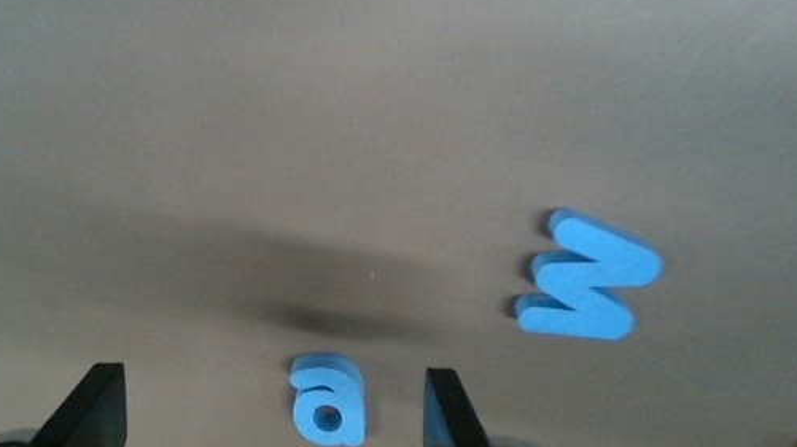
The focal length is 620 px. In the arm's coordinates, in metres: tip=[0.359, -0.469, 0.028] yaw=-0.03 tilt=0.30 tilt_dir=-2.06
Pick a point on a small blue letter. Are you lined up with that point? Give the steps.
Small blue letter: at (328, 380)
Where the gripper would land: (298, 321)
Gap right in the picture ≈ 0.011 m
Gap up in the picture ≈ -0.017 m
Picture right, in the arm's axes = (cos(yaw), sin(yaw)) = (cos(-0.03), sin(-0.03)) = (1.000, -0.030)
Picture up, in the arm's axes = (-sin(yaw), cos(yaw)) = (0.030, 1.000)
Move = gap right * picture right + gap up * picture up = 0.011 * (1.000, -0.030) + (-0.017) * (0.030, 1.000) = (0.010, -0.017) m
Target = tip + move = (0.359, -0.469) + (0.010, -0.017) = (0.369, -0.486) m
Distance to move = sqrt(0.010^2 + (-0.017)^2) = 0.01972 m
Lined up (within 0.02 m)? 0.01972 < 0.02, so yes
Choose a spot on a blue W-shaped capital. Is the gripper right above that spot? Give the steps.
Blue W-shaped capital: at (603, 258)
Where the gripper would land: (298, 321)
Gap right in the picture ≈ 0.088 m
Gap up in the picture ≈ 0.033 m
Picture right, in the arm's axes = (cos(yaw), sin(yaw)) = (cos(-0.03), sin(-0.03)) = (1.000, -0.030)
Picture up, in the arm's axes = (-sin(yaw), cos(yaw)) = (0.030, 1.000)
Move = gap right * picture right + gap up * picture up = 0.088 * (1.000, -0.030) + 0.033 * (0.030, 1.000) = (0.089, 0.030) m
Target = tip + move = (0.359, -0.469) + (0.089, 0.030) = (0.448, -0.439) m
Distance to move = sqrt(0.089^2 + 0.030^2) = 0.094 m
Lined up (within 0.02 m)? 0.094 >= 0.02, so no
